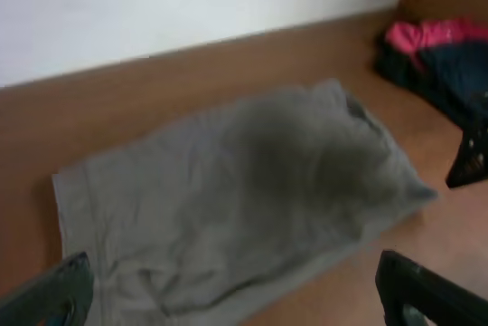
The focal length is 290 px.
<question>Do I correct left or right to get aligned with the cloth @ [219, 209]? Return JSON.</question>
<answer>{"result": "left"}</answer>
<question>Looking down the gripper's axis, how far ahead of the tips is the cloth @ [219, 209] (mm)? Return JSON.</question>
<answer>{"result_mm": 241}</answer>
